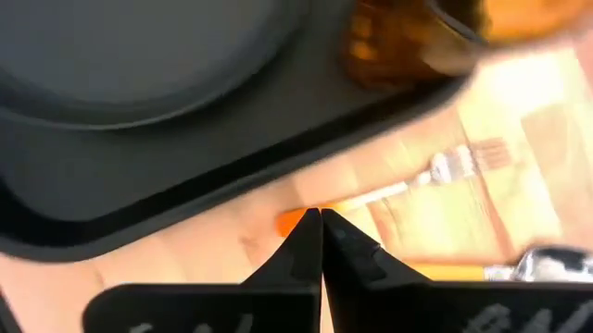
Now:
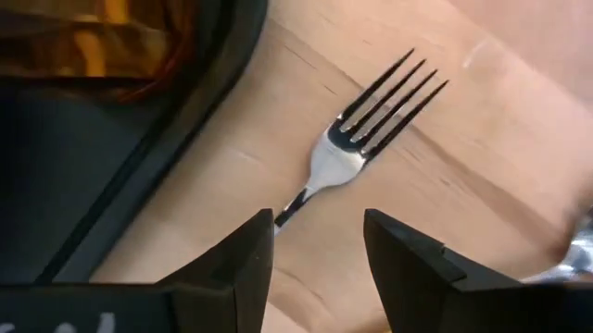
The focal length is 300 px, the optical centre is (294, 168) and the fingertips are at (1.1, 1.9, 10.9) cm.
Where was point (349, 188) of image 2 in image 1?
[440, 187]
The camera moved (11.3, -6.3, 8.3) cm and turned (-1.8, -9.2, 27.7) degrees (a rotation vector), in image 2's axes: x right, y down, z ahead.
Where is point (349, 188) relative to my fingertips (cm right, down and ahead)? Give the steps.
Match in image 1: (440, 187)
Lens distortion: small
With the camera's turn undone = (440, 187) rotated by (1.8, 9.2, -27.7) degrees = (492, 90)
Parallax in x = 492 - 349 = 143 px
Pixels from centre = 492 - 294 = 198 px
Depth = (focal length × move right - pixels from centre × move ahead) / parallax = (300 × 11.3 - 198 × 8.3) / 143 = (3390 - 1643.4) / 143 = 1746.6 / 143 = 12.2 cm
Right of the camera = (x - centre x) × depth / focal length = (349 - 294) × 12.2 / 300 = 2.2 cm
Down from the camera = (y - centre y) × depth / focal length = (188 - 168) × 12.2 / 300 = 0.8 cm
From the fingertips = (right, down, depth) - fingertips = (2.2, 0.8, 12.2) - (1.1, 1.9, 10.9) = (1.1, -1.1, 1.3) cm
If I closed now, would that point be between the fingertips? no
